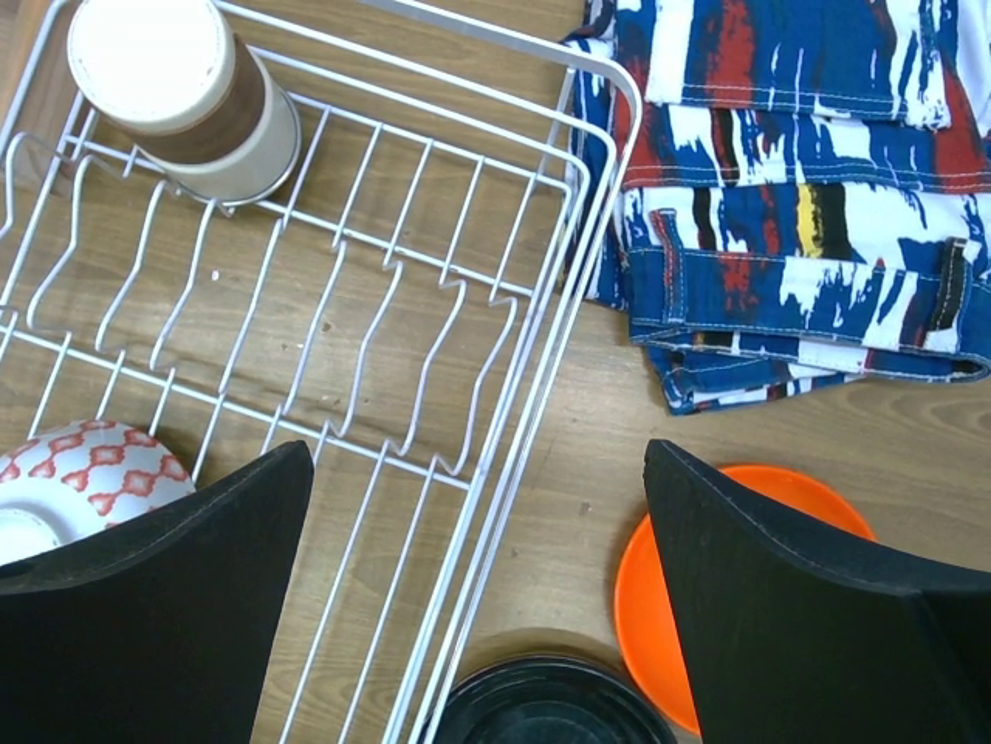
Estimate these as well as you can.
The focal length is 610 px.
**left or right: gripper position relative to the red-white patterned bowl at (87, 476) in the image?**
right

**What should the robot do to move the blue-red patterned cloth at (796, 247) to where the orange plate at (644, 620) is? Give the distances along the camera's left/right, up/down and forward/back. (Unit: m) Count right and up and forward as positive.**
(-0.072, -0.200, 0.024)

**Is the dish rack at (373, 309) on the right-hand or left-hand side of the blue-red patterned cloth at (796, 247) in this picture?**
left

**In the picture, does the path from the orange plate at (644, 620) to the dish rack at (373, 309) go down or up?**
up

**Against the dish rack at (373, 309), is the red-white patterned bowl at (87, 476) down or up in the picture?**
down

